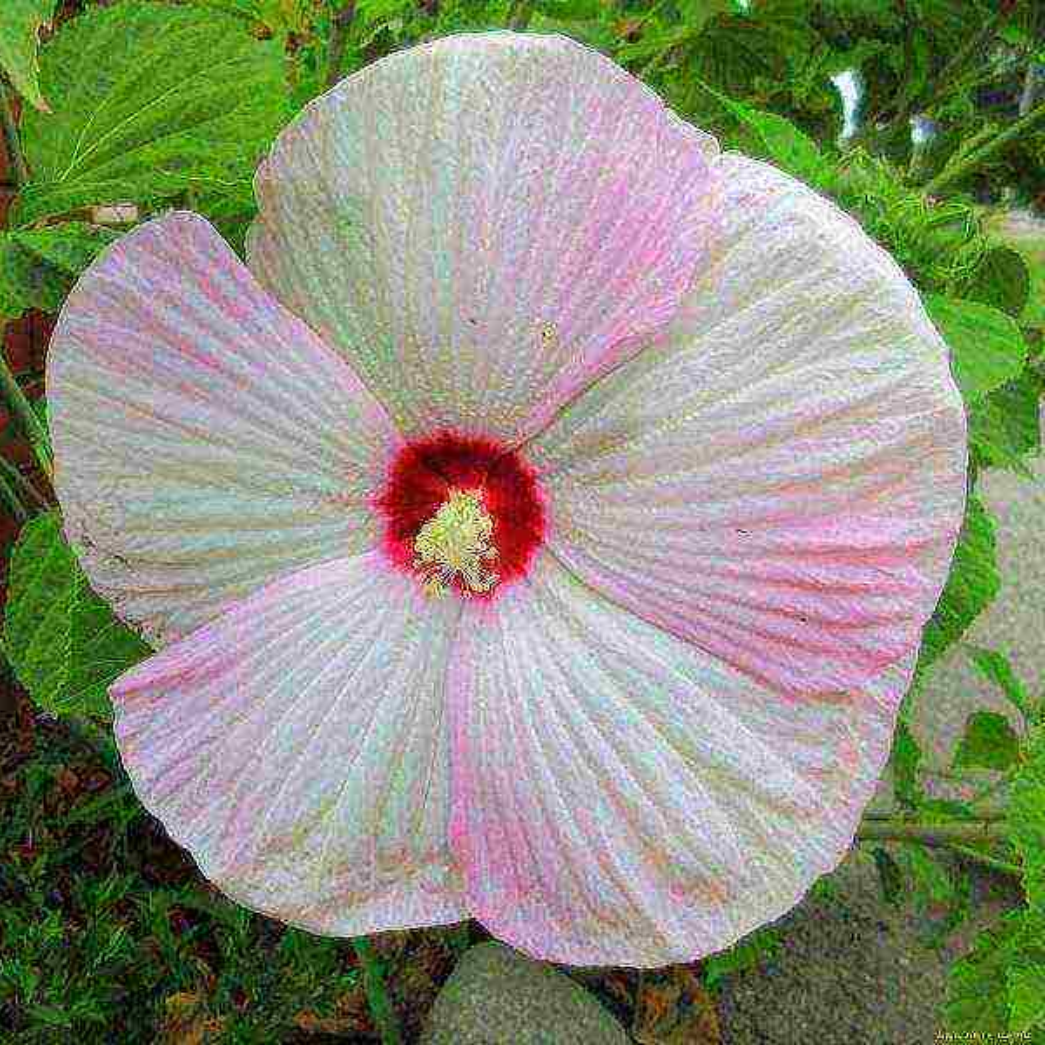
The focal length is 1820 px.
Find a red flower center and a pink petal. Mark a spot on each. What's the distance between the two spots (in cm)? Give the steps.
Red flower center: at (457, 476), depth ≈ 43.0 cm
Pink petal: at (772, 453), depth ≈ 38.5 cm
Gap in the image plane ≈ 6.4 cm
Depth gap = 43.0 - 38.5 = 4.5 cm
Total distance = √(gap in the image plane² + depth gap²) = √(6.4² + 4.5²) = 7.8 cm
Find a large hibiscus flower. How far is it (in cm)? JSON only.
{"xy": [509, 514], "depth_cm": 42.5}
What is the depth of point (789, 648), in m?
0.39
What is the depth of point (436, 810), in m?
0.42
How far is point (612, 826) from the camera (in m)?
0.40
